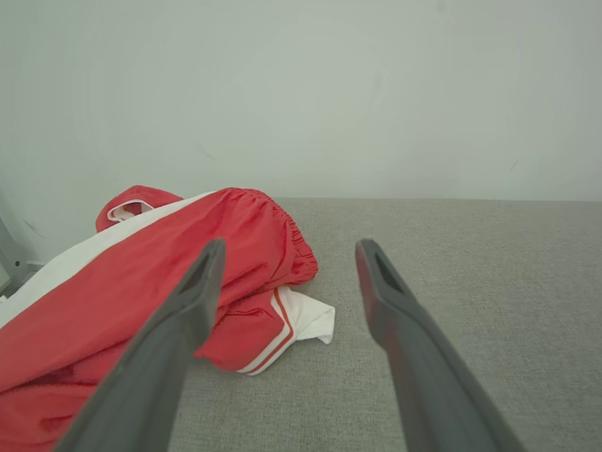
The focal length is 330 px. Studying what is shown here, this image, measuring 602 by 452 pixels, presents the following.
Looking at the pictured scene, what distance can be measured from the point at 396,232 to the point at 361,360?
16.8 centimetres

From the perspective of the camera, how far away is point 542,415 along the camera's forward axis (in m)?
0.204

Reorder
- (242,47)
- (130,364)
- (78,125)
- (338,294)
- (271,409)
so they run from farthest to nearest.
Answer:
(78,125), (242,47), (338,294), (271,409), (130,364)

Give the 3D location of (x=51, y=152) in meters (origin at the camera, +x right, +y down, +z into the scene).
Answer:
(-0.500, -0.147, 0.625)

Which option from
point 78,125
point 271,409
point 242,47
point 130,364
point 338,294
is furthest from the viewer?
point 78,125

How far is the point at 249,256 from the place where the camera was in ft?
0.748

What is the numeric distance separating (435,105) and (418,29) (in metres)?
0.120

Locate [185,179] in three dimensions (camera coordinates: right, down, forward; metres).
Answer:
(-0.227, -0.092, 0.639)

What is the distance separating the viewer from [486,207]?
0.421 m

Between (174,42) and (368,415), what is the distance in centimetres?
56.7

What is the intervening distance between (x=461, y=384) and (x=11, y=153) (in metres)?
0.863

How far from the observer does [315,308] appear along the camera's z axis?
0.840 ft

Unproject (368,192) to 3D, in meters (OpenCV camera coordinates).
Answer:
(0.126, -0.063, 0.631)

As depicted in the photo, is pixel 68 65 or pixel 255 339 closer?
pixel 255 339

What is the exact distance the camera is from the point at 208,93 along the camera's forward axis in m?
0.551

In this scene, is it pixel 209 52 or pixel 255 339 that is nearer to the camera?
pixel 255 339

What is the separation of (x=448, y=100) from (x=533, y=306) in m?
0.383

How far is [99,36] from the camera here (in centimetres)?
51.0

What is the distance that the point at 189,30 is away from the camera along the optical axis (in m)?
0.501

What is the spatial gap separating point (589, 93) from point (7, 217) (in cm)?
117.2

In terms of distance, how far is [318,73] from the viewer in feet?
1.722

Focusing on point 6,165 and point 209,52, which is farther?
point 6,165

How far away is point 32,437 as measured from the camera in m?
0.178
